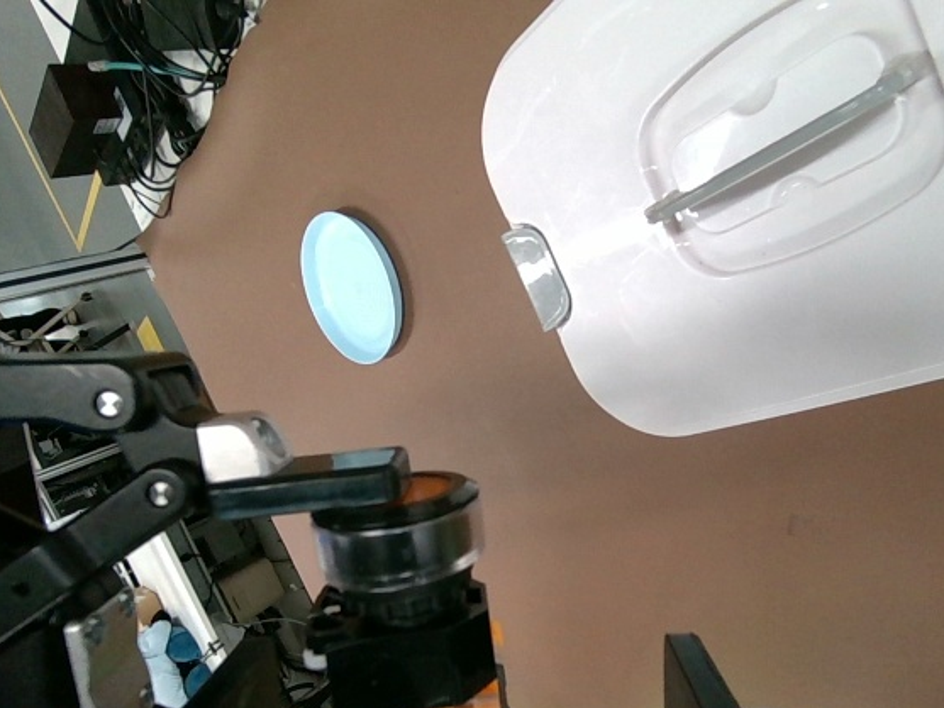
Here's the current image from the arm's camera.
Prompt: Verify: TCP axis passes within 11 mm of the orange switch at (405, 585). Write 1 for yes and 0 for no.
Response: 0

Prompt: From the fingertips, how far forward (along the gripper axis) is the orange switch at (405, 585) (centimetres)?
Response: 5.6 cm

